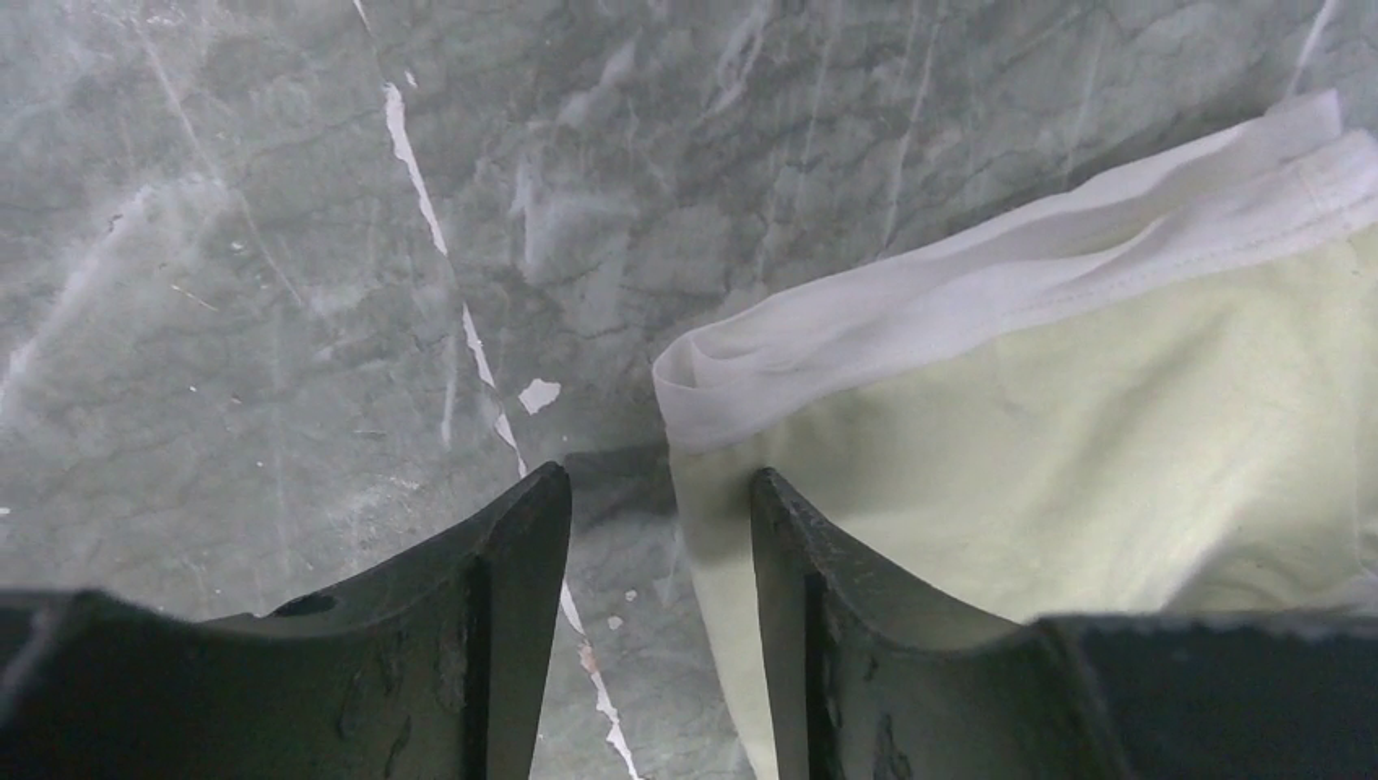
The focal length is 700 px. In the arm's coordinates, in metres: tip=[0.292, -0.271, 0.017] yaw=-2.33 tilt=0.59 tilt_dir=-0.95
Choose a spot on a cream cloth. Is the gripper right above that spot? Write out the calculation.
Cream cloth: at (1060, 398)
Where the gripper would land: (656, 466)
Gap right in the image ≈ 0.083 m
Gap up in the image ≈ 0.018 m
Image right, in the arm's axes = (cos(yaw), sin(yaw)) = (cos(-2.33), sin(-2.33)) = (-0.688, -0.725)
Image up, in the arm's axes = (-sin(yaw), cos(yaw)) = (0.725, -0.688)
Move = gap right × image right + gap up × image up = 0.083 × (-0.688, -0.725) + 0.018 × (0.725, -0.688) = (-0.044, -0.073) m
Goal = tip + move = (0.292, -0.271) + (-0.044, -0.073) = (0.248, -0.344) m
Distance to move = √((-0.044)² + (-0.073)²) = 0.085 m
Lined up (within 0.02 m)? 0.085 ≥ 0.02, so no
